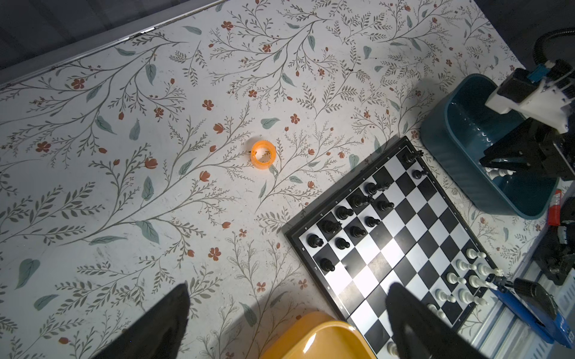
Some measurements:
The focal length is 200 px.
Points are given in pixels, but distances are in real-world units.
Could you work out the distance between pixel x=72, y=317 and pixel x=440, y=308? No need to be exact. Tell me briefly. Just about 0.51 m.
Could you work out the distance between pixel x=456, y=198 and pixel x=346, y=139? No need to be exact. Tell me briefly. Just about 0.25 m.
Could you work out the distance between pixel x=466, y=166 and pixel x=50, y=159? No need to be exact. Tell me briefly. Just about 0.62 m.
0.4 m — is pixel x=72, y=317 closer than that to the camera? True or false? True
